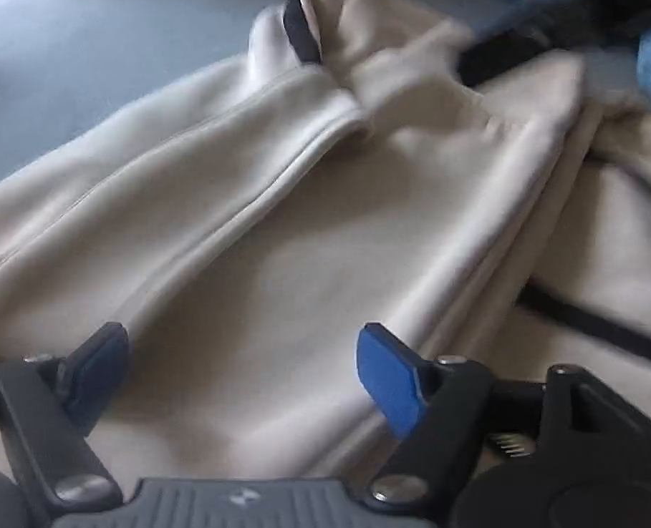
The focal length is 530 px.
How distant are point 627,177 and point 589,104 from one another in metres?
0.054

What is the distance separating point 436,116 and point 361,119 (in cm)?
5.1

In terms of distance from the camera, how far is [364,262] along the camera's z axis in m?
0.215

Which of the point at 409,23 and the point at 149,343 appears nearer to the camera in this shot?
the point at 149,343

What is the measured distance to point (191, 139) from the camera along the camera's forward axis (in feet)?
0.737

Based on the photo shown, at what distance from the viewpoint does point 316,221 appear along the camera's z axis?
0.229m

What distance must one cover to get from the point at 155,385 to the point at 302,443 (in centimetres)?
5.7

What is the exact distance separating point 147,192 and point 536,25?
0.573ft

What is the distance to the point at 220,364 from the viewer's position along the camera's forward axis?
0.182m

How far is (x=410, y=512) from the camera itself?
6.3cm

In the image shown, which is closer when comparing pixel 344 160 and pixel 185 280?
pixel 185 280

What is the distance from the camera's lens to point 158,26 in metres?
0.367

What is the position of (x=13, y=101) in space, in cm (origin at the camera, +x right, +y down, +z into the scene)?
(-20.2, -10.4, 29.3)

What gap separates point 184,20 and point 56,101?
5.33 inches

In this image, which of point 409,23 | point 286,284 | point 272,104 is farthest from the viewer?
point 409,23

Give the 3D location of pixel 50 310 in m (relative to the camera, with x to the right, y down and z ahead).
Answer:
(-0.096, 0.019, 0.171)

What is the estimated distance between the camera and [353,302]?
7.88 inches

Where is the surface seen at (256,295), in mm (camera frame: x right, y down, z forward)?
(-26, 12, 200)

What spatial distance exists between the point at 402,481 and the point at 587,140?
0.266m

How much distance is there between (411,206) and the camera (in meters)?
0.239

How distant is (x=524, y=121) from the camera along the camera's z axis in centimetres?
27.1

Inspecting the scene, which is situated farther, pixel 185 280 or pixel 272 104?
pixel 272 104

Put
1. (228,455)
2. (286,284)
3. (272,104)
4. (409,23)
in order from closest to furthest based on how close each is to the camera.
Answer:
(228,455), (286,284), (272,104), (409,23)
